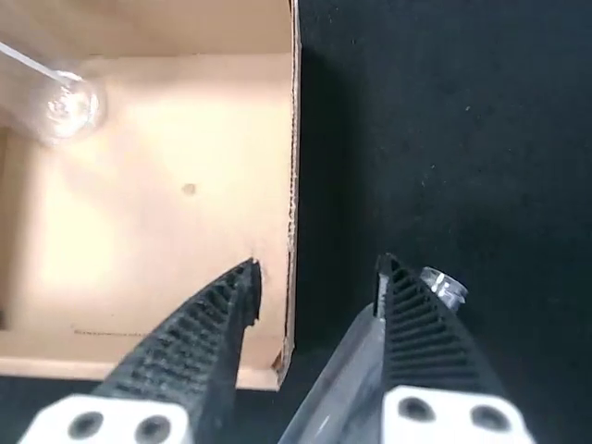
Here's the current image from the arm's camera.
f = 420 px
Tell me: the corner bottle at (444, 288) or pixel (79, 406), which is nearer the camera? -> Pixel (79, 406)
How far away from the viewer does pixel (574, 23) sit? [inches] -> Approximately 7.6in
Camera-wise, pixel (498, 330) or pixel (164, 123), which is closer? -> Pixel (498, 330)
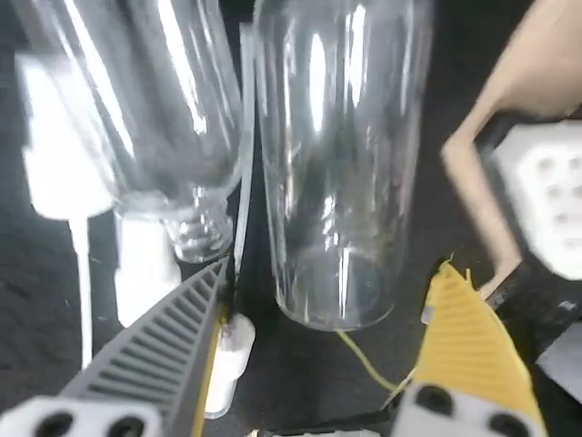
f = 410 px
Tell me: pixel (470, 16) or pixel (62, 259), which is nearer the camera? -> Pixel (470, 16)
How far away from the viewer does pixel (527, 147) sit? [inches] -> Approximately 4.9in
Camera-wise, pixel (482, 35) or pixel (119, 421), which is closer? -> Pixel (119, 421)
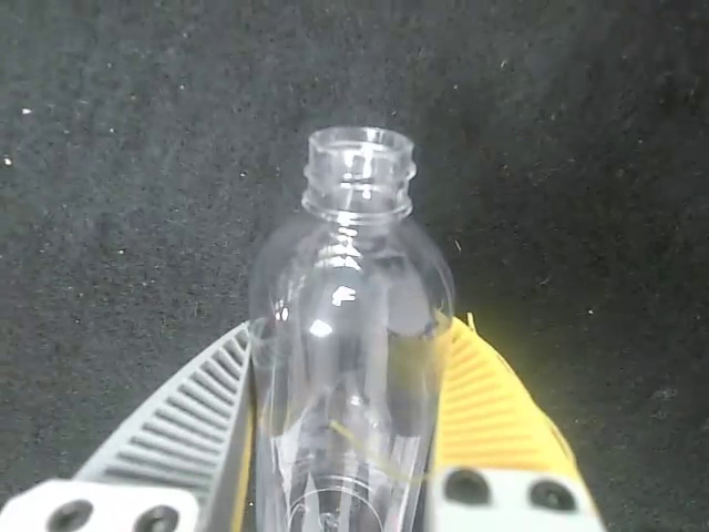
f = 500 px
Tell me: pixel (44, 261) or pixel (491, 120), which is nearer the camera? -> Pixel (491, 120)
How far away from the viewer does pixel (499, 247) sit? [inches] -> Approximately 5.6in
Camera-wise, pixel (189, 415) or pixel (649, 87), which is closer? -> Pixel (189, 415)
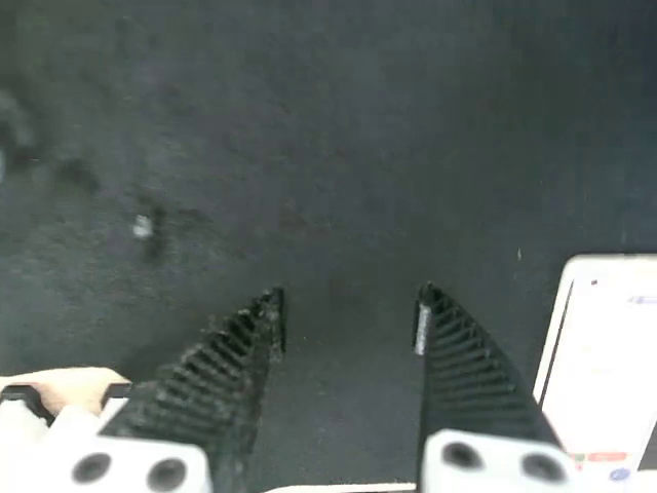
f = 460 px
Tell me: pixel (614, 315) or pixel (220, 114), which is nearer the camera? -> Pixel (220, 114)
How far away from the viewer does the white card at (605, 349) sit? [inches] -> Approximately 9.8in
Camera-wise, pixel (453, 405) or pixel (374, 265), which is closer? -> Pixel (453, 405)
